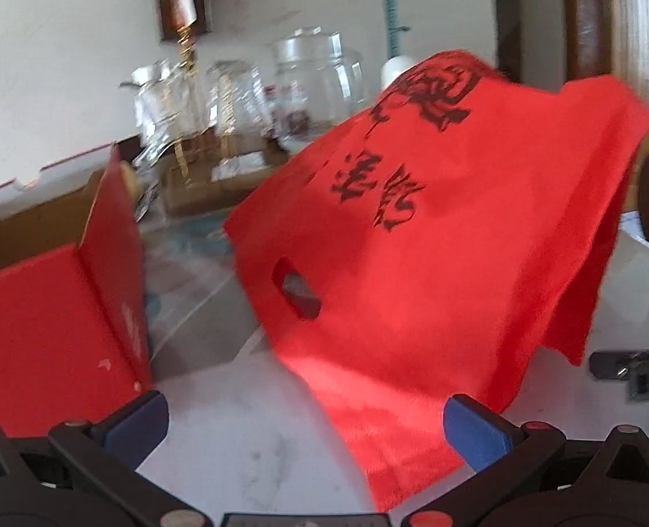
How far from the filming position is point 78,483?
72mm

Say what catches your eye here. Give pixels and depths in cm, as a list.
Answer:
- pale marble tabletop (245,447): 23.4 cm
- open red shoebox (17,312): 18.7 cm
- red shopping bag (426,255): 22.5 cm

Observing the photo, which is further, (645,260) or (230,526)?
(645,260)

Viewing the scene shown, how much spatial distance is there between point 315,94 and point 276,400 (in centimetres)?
52.5

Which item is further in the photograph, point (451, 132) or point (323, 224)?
point (323, 224)

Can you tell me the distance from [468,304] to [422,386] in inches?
1.77

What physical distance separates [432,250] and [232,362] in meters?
0.17

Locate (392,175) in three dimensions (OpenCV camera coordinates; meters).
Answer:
(0.045, -0.058, 0.276)

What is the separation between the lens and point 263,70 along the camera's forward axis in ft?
2.98

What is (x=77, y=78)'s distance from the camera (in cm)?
73.1

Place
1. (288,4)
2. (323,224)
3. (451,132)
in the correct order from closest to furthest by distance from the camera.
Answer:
(451,132), (323,224), (288,4)

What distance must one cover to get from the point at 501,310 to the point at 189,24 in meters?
0.81

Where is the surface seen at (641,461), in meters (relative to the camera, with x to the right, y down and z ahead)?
(0.076, 0.044, 0.071)

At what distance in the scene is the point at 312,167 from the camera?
1.363 feet

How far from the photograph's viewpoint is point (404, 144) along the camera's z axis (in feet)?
0.92

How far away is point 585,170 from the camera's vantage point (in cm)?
16.7

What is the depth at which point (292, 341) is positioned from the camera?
27.0 cm

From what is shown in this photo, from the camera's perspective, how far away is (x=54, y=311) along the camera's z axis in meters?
0.20
